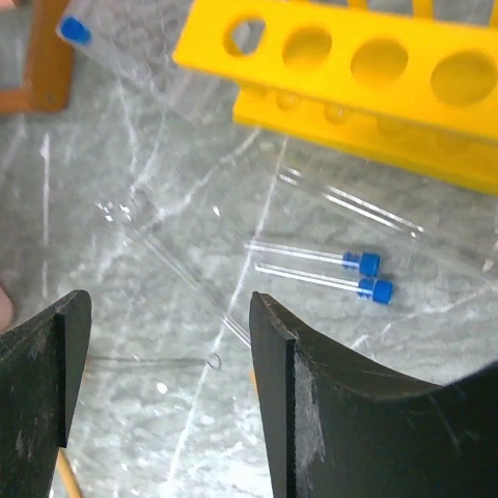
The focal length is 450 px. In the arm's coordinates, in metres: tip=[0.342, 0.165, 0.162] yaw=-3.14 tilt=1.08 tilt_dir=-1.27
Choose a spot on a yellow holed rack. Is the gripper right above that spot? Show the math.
Yellow holed rack: pixel (479, 106)
Spot straight below the gripper: (296, 306)
Offset right in the picture ≈ 0.097 m
Offset up in the picture ≈ 0.072 m
Picture right, in the arm's axes = (cos(yaw), sin(yaw)) = (cos(-3.14), sin(-3.14)) = (-1.000, -0.002)
Picture up, in the arm's axes = (-sin(yaw), cos(yaw)) = (0.002, -1.000)
Move = offset right × picture right + offset up × picture up = 0.097 × (-1.000, -0.002) + 0.072 × (0.002, -1.000) = (-0.097, -0.072) m
New position = tip + move = (0.342, 0.165) + (-0.097, -0.072) = (0.245, 0.093) m
Length of the move = √((-0.097)² + (-0.072)²) = 0.121 m
Lined up (within 0.02 m)? 0.121 ≥ 0.02, so no
